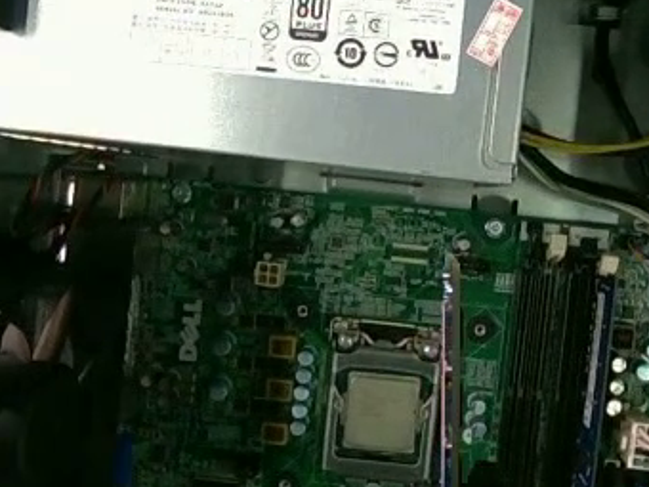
1. what depth is the spot at <25, 316> at
Report lengths in mm.
222
2. How far is the spot at <25, 316> away from the spot at <422, 73>, in mm?
131
3. What's the z-distance of the spot at <31, 161> from the camera, in mm?
258
4. The spot at <214, 144> from the spot at <352, 390>, distance, in mm?
165
5. Compared with the spot at <214, 144>, is the spot at <46, 277> farther from the camera?
yes
6. What distance separates the spot at <510, 314> from the camera, in mm?
313
7. Is the spot at <422, 73> nearer the camera than the spot at <352, 390> is?
yes
